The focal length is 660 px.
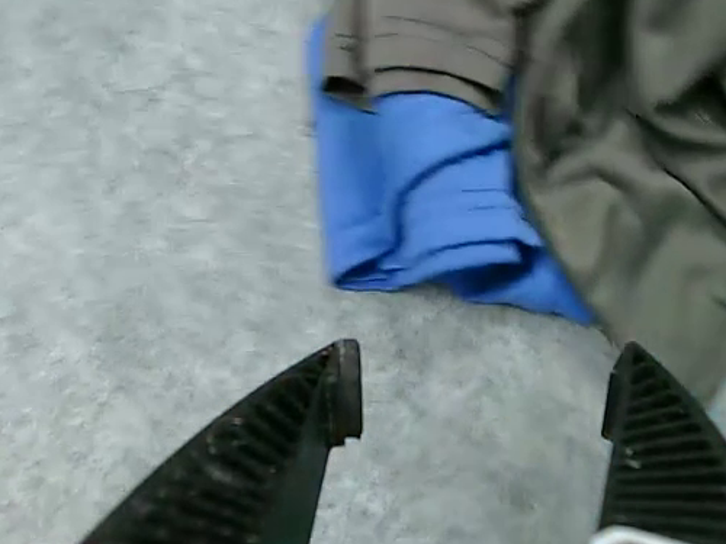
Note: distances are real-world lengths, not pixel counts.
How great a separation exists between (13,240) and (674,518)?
0.782 ft

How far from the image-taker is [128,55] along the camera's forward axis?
260mm

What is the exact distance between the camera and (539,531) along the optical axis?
0.762ft

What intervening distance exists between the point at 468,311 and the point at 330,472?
0.075 metres

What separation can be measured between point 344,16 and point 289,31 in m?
0.024

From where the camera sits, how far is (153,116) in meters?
0.256

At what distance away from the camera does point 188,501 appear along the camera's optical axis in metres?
0.090

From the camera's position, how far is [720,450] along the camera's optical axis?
3.77 inches

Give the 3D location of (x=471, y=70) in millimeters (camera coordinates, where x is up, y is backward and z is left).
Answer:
(76, -244, -41)

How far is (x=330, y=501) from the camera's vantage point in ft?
0.762

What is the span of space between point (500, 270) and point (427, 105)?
0.066 m

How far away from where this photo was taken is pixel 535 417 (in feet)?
0.783

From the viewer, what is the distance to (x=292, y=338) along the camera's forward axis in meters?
0.242

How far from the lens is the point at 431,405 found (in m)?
0.238

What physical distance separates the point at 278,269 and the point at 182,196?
46 mm

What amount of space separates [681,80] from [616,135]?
4.2 centimetres

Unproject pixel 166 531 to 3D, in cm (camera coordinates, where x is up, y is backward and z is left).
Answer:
(-3.2, -8.5, 2.4)

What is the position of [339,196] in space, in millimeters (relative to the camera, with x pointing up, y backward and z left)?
(28, -245, 9)
